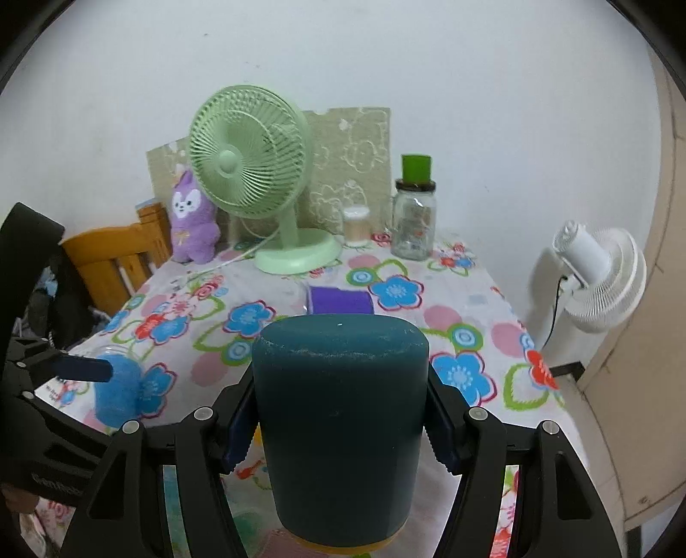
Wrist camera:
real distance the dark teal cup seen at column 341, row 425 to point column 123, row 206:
0.85 m
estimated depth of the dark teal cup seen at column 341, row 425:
0.08 m
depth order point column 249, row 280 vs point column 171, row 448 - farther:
point column 249, row 280
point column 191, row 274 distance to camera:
0.49 m
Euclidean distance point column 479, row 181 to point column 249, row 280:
0.54 m
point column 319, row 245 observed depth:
0.50 m
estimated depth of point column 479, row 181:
0.51 m
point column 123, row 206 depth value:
0.55 m
